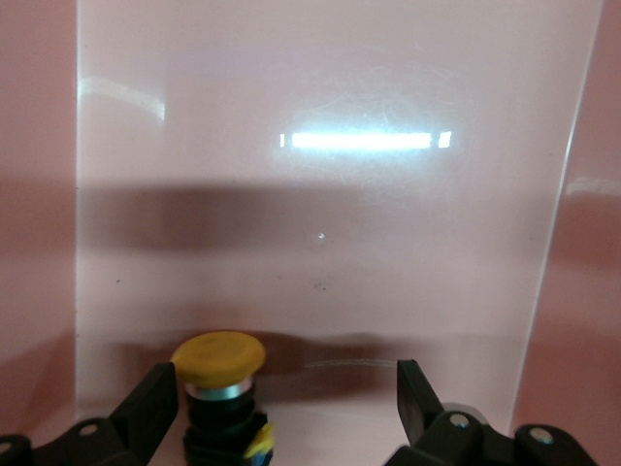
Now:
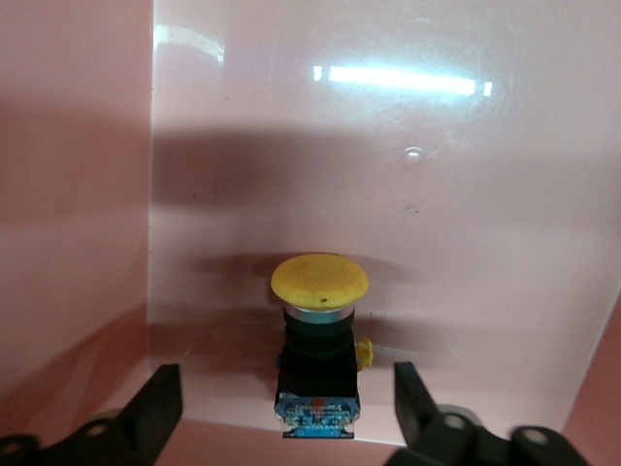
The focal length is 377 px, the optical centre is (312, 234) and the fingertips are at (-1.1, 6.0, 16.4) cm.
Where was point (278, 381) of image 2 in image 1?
[186, 462]
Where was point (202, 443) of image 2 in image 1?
out of view
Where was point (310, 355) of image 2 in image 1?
[212, 436]
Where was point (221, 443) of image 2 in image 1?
out of view
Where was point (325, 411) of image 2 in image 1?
out of view
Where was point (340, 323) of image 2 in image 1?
[239, 398]
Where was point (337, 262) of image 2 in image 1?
[238, 338]
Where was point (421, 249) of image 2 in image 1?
[328, 323]
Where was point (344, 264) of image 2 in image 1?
[244, 339]
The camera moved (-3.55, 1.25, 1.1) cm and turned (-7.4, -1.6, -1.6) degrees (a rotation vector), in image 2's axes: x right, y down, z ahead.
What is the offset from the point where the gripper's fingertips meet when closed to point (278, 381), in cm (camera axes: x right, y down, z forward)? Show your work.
Match in image 1: (186, 462)
Lens distortion: small
With the camera's turn undone = (186, 462) rotated by (7.4, 1.6, 1.6) degrees = (200, 395)
Disparity in x = 200 - 278 = -78 px
Pixels from centre = 200 - 312 = -112 px
Depth = (focal length * move right - pixels from centre * move ahead) / disparity = (377 * (-3.55) - (-112) * 1.1) / (-78) = (-1338.35 - (-123.2)) / (-78) = -1215.15 / (-78) = 15.6 cm
Right of the camera = (x - centre x) * depth / focal length = (278 - 312) * 15.6 / 377 = -1.4 cm
Down from the camera = (y - centre y) * depth / focal length = (381 - 234) * 15.6 / 377 = 6.1 cm
Offset = (right, down, depth) - fingertips = (-1.4, 6.1, 15.6) - (-1.1, 6.0, 16.4) = (-0.3, 0.1, -0.8) cm
Between the fingers? yes
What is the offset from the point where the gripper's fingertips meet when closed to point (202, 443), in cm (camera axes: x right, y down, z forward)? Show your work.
Match in image 1: out of view, so can't triangulate
Estimated depth: about 18.8 cm
Right of the camera = (x - centre x) * depth / focal length = (202 - 312) * 18.8 / 377 = -5.5 cm
Down from the camera = (y - centre y) * depth / focal length = (443 - 234) * 18.8 / 377 = 10.4 cm
Offset = (right, down, depth) - fingertips = (-5.5, 10.4, 18.8) - (-1.1, 6.0, 16.4) = (-4.4, 4.4, 2.4) cm
Between the fingers? no
